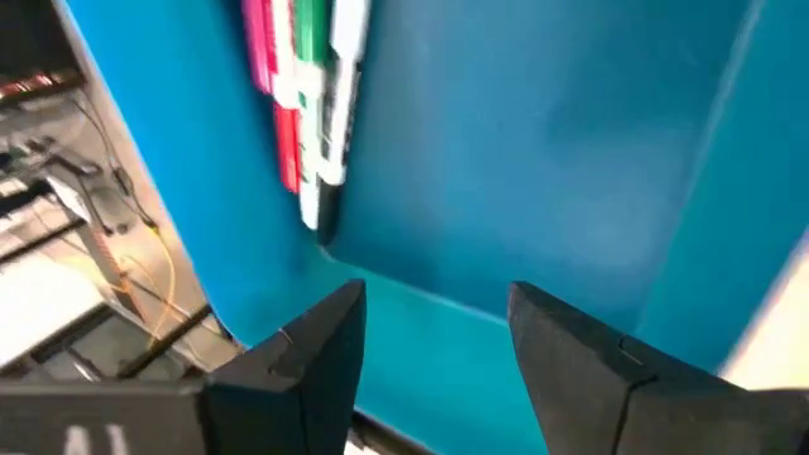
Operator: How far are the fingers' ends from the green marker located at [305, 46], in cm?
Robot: 10.4
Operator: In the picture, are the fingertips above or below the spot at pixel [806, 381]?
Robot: above
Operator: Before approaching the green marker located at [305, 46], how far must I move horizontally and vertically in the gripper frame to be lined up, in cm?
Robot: left: 4.7 and up: 6.8
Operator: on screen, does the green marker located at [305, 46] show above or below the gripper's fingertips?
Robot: above
